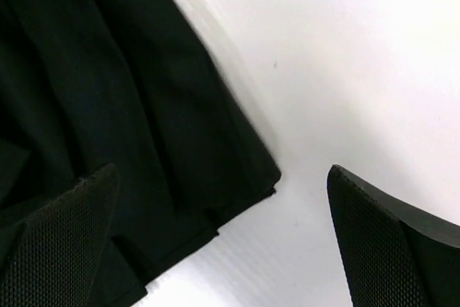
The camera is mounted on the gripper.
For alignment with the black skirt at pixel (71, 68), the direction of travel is left.
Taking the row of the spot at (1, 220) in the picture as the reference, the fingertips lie above it.
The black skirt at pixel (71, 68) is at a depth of 20.3 cm.
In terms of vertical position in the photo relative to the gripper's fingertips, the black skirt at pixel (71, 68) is further up.
